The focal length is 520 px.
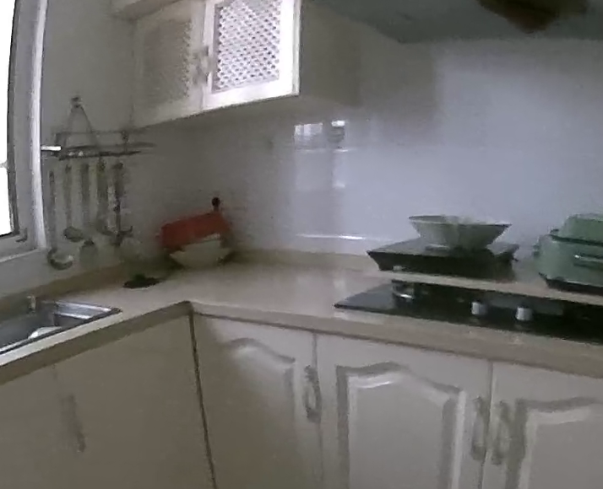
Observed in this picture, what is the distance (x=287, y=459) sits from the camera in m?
1.289

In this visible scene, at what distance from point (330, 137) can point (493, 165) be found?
53.8cm

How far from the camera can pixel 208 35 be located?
164.0cm

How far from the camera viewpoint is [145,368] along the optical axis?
4.175 ft

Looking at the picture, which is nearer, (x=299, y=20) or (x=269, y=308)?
(x=269, y=308)

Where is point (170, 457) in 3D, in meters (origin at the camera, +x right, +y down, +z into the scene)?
(-0.361, 0.538, 1.317)

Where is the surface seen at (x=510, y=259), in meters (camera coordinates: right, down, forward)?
(0.477, 0.022, 1.186)

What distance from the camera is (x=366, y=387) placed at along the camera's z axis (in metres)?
1.137

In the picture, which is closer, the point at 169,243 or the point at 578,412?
the point at 578,412

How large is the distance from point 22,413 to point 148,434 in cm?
37.6

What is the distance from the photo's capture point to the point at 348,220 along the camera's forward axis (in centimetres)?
172.3

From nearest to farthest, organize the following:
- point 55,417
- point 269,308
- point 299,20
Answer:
1. point 55,417
2. point 269,308
3. point 299,20

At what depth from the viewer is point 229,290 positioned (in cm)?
145.1

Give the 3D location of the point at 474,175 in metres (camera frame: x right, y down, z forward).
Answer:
(0.478, -0.210, 1.484)

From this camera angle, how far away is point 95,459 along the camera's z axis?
3.696 feet

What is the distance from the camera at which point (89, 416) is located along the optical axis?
1124mm

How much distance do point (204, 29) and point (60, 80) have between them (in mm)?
492

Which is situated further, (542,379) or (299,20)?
(299,20)

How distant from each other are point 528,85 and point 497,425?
94.3 cm

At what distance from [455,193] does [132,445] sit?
110.9 cm

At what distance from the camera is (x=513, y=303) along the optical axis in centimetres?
107.8

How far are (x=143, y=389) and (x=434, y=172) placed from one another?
99.6 centimetres

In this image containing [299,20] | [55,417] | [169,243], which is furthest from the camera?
[169,243]
